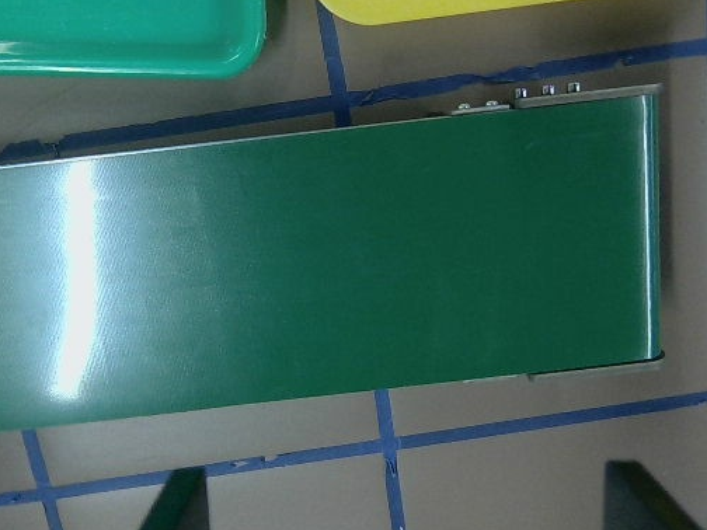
Input: Who's closer to the camera, point 177,208 or point 223,439? Answer in a sentence.
Output: Out of point 177,208 and point 223,439, closest to the camera is point 177,208.
Input: In this image, which is closer: point 68,178 or point 254,83? Answer in a sentence.
Output: Of point 68,178 and point 254,83, the camera is closer to point 68,178.
Input: Say the depth of point 536,168. Use centimetres. Answer in a sentence.
Output: The camera sees point 536,168 at a depth of 34.6 centimeters.
